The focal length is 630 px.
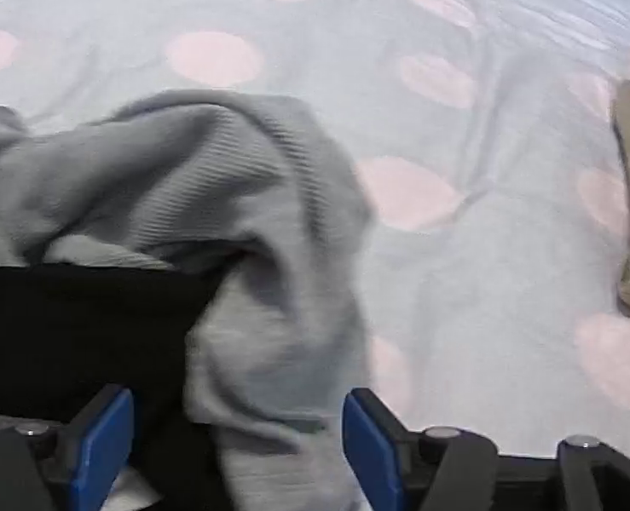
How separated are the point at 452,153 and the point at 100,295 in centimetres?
28.6

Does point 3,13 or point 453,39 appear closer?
point 3,13

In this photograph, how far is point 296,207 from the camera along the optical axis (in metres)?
0.204

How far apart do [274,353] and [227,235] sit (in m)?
0.054

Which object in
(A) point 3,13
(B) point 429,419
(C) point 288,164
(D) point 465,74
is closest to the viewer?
(C) point 288,164

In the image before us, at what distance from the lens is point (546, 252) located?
0.393 meters

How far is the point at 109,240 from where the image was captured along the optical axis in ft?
0.820

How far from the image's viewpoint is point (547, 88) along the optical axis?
1.714 ft

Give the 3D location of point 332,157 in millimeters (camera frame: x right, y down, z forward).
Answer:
(6, -33, 215)

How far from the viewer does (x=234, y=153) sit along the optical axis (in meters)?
0.218

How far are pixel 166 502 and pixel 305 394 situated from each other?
7.6 cm

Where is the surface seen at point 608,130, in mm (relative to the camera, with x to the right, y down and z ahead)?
(260, -107, 504)

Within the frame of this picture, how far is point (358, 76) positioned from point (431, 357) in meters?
0.239

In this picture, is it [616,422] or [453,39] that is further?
[453,39]

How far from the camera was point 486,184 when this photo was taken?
0.421m

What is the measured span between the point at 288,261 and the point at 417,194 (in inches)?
8.72

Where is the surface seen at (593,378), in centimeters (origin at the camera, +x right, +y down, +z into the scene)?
(16.4, 7.1, 33.8)

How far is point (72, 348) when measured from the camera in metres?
0.221

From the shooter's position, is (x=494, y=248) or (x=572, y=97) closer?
(x=494, y=248)

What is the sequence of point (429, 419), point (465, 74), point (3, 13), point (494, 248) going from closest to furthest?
1. point (429, 419)
2. point (494, 248)
3. point (3, 13)
4. point (465, 74)

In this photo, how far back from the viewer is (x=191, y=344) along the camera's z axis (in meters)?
0.222

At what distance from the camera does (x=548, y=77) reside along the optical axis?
0.536m

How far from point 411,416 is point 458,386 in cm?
3.4
